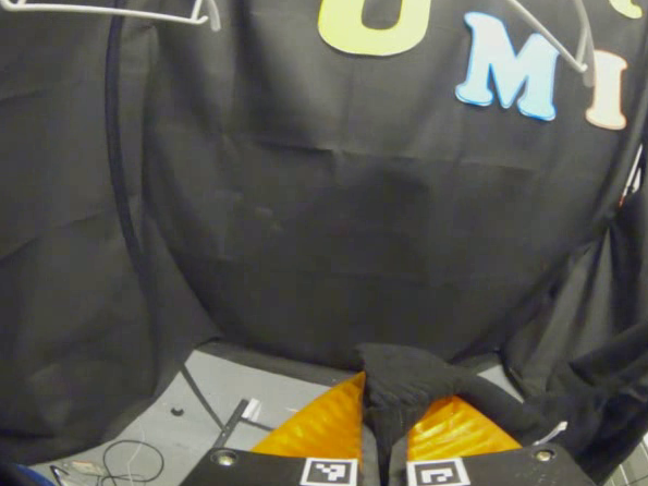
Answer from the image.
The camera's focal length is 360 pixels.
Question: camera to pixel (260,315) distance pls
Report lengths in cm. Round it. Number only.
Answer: 111

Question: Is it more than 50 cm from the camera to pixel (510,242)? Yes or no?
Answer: yes

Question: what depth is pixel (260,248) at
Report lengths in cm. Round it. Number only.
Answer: 97

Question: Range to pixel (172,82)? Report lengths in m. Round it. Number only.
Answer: 0.80

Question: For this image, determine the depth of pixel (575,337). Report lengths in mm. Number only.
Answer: 982

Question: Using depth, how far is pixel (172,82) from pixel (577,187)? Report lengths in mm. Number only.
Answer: 1241

